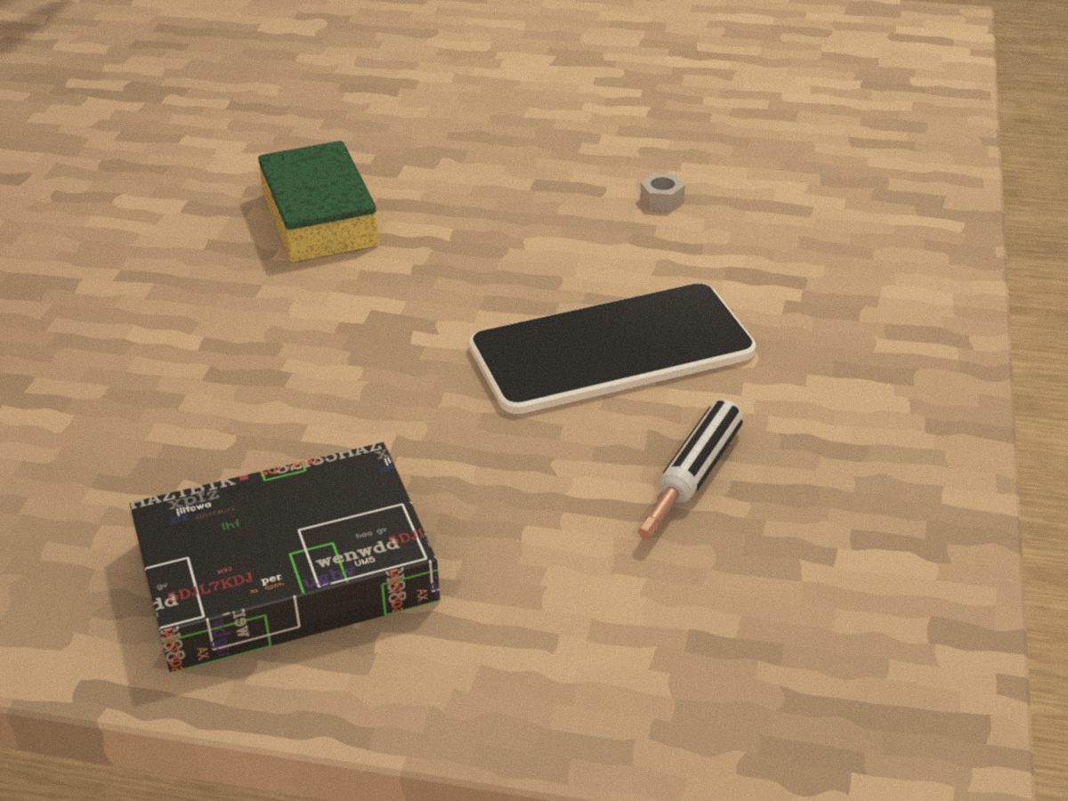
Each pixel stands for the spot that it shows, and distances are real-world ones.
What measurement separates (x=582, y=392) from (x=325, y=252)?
0.217 meters

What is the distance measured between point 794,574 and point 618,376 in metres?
0.170

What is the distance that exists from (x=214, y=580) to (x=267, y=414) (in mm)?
161

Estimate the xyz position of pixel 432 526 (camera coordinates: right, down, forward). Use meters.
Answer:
(-0.052, 0.065, 0.807)

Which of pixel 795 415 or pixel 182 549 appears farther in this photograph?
pixel 795 415

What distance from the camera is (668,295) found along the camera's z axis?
949 mm

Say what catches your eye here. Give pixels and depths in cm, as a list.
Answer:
- sponge (319, 201): 99.5 cm
- screwdriver (694, 460): 81.6 cm

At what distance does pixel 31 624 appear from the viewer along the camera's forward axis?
758 mm

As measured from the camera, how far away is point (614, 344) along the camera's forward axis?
0.912 meters

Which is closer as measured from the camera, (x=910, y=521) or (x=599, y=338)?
(x=910, y=521)

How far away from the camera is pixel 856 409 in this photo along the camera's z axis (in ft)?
2.873

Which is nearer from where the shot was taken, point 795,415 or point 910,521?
point 910,521

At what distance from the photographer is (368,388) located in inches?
35.29

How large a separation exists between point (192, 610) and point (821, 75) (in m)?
0.684

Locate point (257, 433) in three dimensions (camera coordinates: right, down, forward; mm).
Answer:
(-152, 18, 866)

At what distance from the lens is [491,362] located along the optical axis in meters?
0.900

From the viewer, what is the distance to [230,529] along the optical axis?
30.12 inches

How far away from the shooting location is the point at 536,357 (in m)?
0.903
